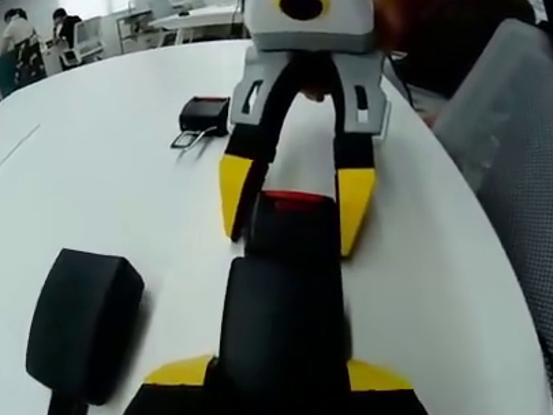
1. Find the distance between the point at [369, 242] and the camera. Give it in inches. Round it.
7 inches.
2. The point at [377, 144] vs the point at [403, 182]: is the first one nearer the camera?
No.
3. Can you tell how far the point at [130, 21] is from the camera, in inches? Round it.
125 inches.
